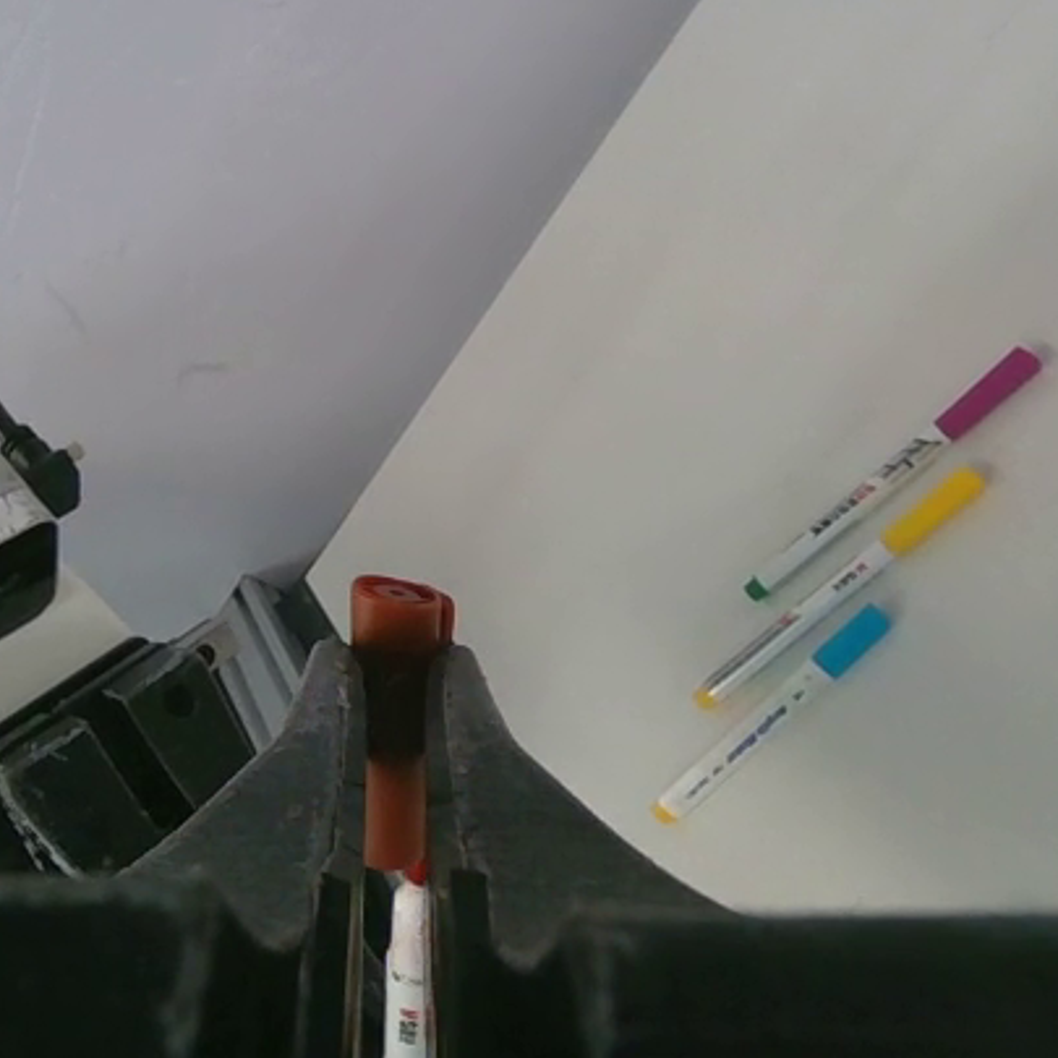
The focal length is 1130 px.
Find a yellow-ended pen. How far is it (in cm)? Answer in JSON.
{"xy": [954, 495], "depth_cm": 42.2}
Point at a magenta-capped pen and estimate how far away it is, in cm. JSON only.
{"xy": [1009, 377], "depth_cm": 42.3}
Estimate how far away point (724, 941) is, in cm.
3.4
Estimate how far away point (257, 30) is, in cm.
67.1
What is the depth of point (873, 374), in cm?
48.0
